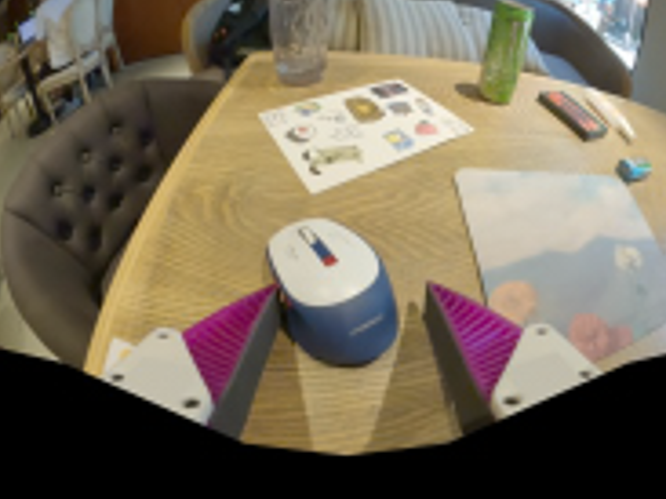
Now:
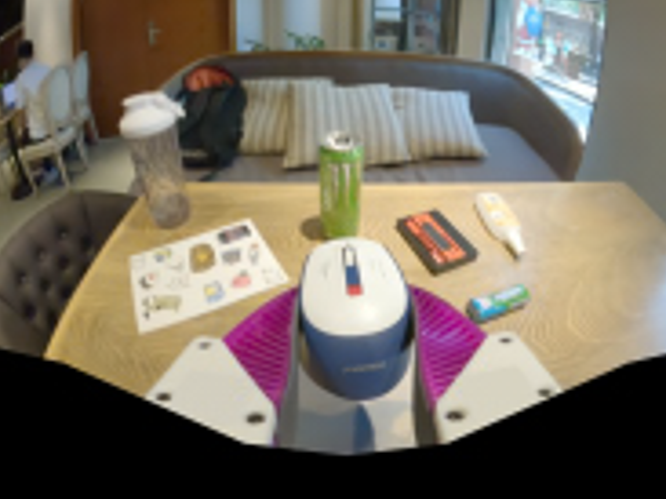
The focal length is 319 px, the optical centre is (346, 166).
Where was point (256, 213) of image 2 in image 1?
[402, 74]
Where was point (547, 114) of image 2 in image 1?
[599, 51]
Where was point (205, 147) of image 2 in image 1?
hidden
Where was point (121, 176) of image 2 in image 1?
hidden
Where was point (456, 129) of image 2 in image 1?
hidden
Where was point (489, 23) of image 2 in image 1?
out of view
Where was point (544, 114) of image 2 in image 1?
[596, 51]
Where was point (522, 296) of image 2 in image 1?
[648, 166]
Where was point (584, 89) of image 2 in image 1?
[626, 38]
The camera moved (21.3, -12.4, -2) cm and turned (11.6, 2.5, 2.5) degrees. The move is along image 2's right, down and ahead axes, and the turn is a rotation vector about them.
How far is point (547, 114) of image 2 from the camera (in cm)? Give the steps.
Same point in image 1: (599, 51)
Lens distortion: too large to triangulate
Estimated depth ≈ 118.4 cm
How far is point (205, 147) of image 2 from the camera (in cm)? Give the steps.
Same point in image 1: hidden, so can't triangulate
Estimated depth ≈ 111.5 cm
